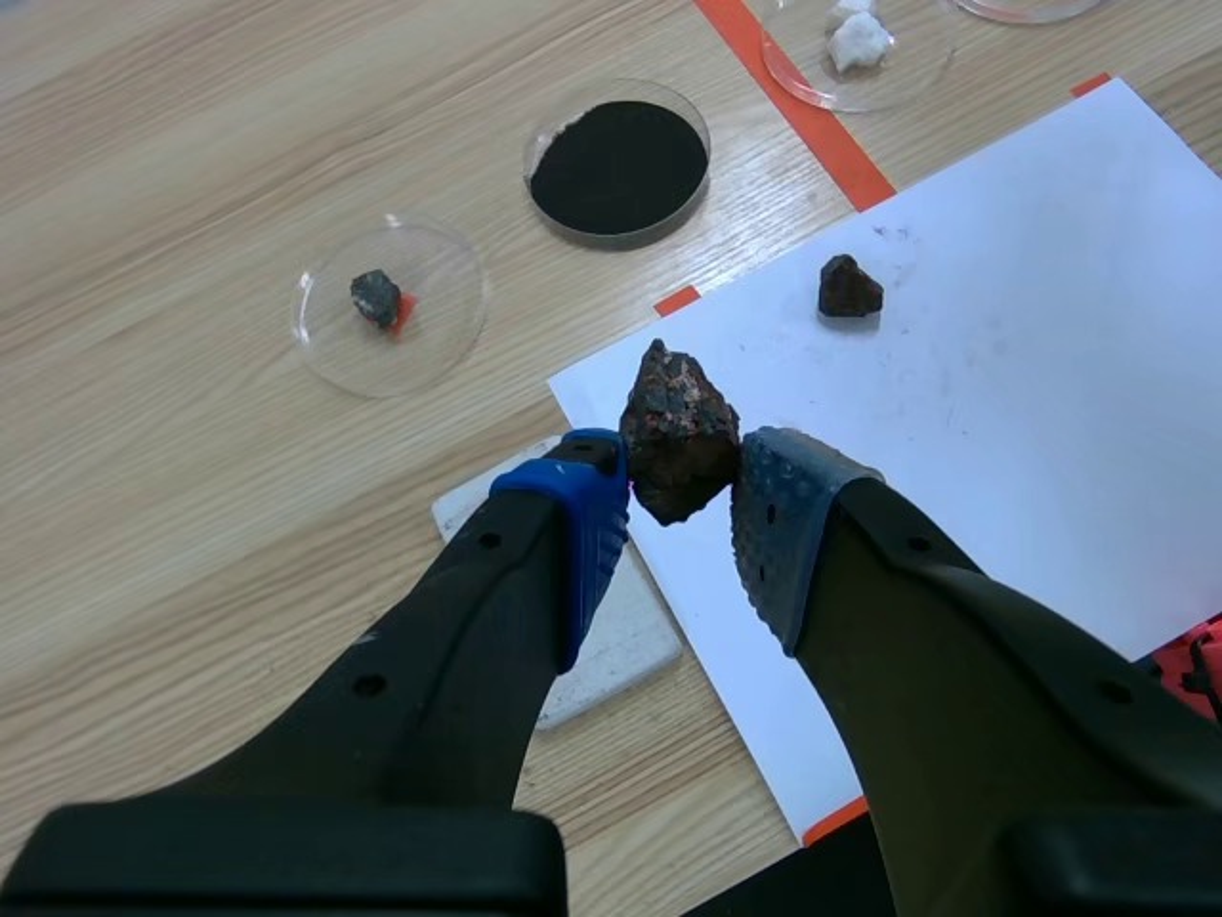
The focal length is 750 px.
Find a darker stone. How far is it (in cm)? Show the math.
Position in the image: (375, 295)
Edges: (356, 277), (397, 318)
Size in the image = √((397 - 356)² + (318 - 277)²) = 58 px
Physical size ≈ 2.5 cm
Distance from the camera = focal length · physical size / size in the image = 750 · 2.5 / 58 = 32.3 cm
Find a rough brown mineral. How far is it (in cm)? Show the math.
Position in the image: (850, 295)
Edges: (821, 285), (879, 285)
Size in the image = 879 - 821 = 58 px
Physical size ≈ 2.3 cm
Distance from the camera = focal length · physical size / size in the image = 750 · 2.3 / 58 = 29.7 cm
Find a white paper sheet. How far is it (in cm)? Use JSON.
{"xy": [1033, 386], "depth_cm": 30.2}
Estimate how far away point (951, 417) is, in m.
0.302
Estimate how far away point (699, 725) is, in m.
0.276
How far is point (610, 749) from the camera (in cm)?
27.7
